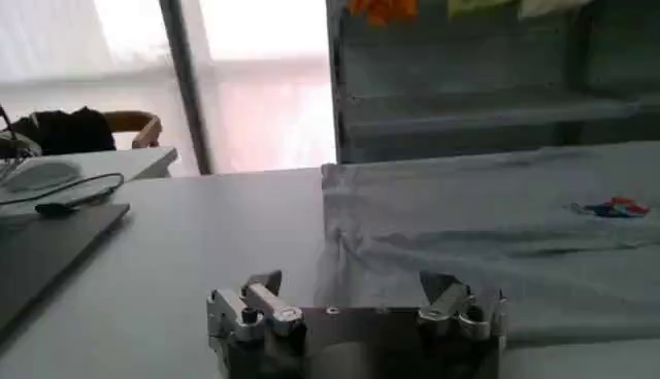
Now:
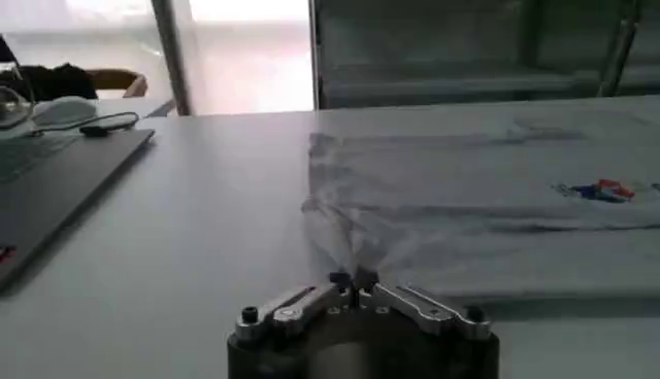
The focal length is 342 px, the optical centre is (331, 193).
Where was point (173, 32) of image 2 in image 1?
[191, 73]
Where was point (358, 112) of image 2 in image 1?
[388, 168]
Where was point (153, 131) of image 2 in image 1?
[128, 206]
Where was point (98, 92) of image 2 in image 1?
[114, 135]
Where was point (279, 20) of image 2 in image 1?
[298, 55]
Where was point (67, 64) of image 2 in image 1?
[85, 108]
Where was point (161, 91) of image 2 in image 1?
[179, 131]
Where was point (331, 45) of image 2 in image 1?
[353, 79]
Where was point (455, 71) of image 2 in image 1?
[493, 101]
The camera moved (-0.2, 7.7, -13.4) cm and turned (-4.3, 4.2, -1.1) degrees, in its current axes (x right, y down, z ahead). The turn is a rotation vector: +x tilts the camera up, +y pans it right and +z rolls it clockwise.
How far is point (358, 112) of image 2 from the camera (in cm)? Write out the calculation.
Same point in image 1: (388, 168)
Lens distortion: small
Corrected for the turn = (388, 168) rotated by (4.3, -4.2, 1.1) degrees = (364, 143)
Shift in y = 143 - 112 = 31 px
Pixels from centre = 143 - 193 = -50 px
Depth = (focal length · move down - pixels from centre · move ahead) / shift = (342 · 7.7 - (-50) · (-13.4)) / 31 = (2633.4 - 670) / 31 = 1963.4 / 31 = 63.3 cm
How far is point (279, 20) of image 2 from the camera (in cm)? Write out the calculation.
Same point in image 1: (298, 55)
Lens distortion: small
Corrected for the turn = (298, 55) rotated by (4.3, -4.2, 1.1) degrees = (274, 22)
Shift in x = 274 - 279 = -5 px, too small to triangulate
Estimated depth ≈ 157.2 cm
